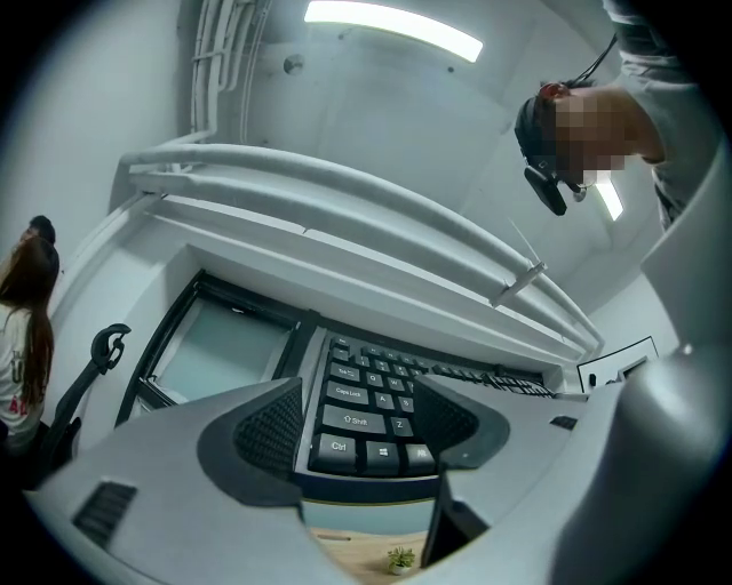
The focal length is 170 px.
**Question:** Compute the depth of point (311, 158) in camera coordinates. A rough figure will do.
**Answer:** 58cm.

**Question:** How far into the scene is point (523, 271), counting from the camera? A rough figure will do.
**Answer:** 74cm.

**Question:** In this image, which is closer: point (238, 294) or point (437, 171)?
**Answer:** Point (238, 294).

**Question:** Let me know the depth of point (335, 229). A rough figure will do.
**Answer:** 79cm.

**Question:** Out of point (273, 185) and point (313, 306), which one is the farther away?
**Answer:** Point (313, 306).

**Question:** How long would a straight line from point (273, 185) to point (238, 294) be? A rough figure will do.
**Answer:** 71cm.

